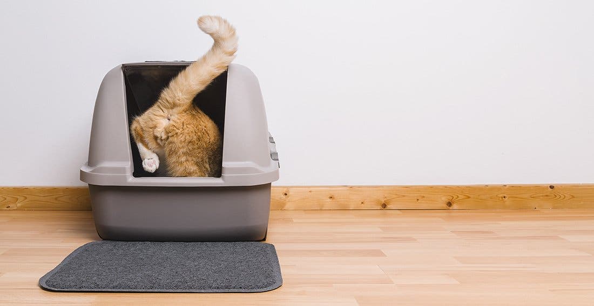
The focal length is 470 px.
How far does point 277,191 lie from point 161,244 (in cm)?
66

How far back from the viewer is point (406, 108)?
1962 millimetres

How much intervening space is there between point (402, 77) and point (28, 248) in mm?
1456

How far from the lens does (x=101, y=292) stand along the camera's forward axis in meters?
1.00

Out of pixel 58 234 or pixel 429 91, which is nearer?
pixel 58 234

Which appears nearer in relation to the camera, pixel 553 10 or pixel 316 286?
pixel 316 286

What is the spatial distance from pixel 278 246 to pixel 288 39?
885 millimetres

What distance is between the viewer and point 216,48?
4.63ft

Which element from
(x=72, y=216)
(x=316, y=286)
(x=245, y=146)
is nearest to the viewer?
(x=316, y=286)

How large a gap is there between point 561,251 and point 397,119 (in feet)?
2.68

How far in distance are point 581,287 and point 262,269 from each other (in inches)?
28.5

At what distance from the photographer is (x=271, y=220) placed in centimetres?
178

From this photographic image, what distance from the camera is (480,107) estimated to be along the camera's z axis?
1979mm

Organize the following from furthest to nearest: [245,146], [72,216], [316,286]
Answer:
[72,216], [245,146], [316,286]

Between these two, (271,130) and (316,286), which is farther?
(271,130)

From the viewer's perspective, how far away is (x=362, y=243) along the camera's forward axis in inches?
56.9

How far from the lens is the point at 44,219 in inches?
69.1

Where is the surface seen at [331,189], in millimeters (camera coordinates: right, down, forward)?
(141, 150, 1957)

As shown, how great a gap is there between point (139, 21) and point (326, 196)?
1021mm

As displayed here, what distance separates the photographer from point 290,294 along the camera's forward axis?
1.01 metres

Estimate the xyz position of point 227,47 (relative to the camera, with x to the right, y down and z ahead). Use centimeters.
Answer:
(-21, -31, 140)

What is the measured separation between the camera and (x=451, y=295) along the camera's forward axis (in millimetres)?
1009

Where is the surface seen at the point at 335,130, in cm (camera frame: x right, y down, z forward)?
(16, -9, 196)
